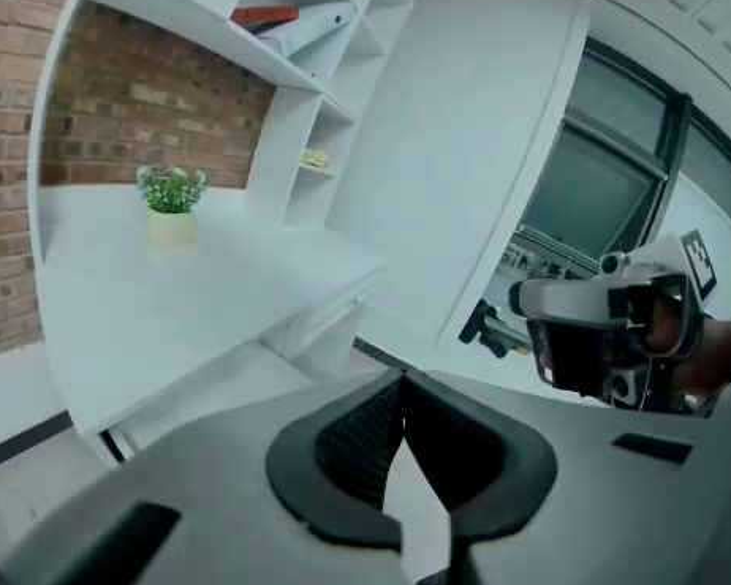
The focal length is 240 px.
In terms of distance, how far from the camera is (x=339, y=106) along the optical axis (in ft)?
2.346

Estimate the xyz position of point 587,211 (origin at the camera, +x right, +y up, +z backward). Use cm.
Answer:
(136.7, 45.8, -104.6)

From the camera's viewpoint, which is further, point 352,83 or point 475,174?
point 475,174

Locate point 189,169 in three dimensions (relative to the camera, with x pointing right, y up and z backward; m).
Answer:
(-0.626, 0.393, -0.676)

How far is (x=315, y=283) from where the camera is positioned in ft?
2.038

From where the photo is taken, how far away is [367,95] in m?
0.795

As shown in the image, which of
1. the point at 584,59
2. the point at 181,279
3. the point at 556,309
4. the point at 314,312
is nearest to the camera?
the point at 556,309

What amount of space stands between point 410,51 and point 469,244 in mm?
1112

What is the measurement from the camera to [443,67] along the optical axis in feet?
2.775

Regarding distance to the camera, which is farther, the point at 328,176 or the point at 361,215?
the point at 361,215

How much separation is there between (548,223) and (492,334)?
2.518 feet

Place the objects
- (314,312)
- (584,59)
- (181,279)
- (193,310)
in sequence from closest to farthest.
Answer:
(193,310), (181,279), (314,312), (584,59)

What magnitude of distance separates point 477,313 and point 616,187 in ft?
4.053

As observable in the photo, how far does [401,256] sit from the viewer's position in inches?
49.90

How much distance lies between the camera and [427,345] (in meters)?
1.388

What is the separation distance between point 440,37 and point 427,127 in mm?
552

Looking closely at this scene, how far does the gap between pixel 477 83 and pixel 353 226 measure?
1020mm

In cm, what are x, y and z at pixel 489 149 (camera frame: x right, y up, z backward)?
(59.5, 68.6, -92.7)

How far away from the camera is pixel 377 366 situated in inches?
59.59

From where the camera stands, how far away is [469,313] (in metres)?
1.230

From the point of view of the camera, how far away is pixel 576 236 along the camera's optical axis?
3.699 ft

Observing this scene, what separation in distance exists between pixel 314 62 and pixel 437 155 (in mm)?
713
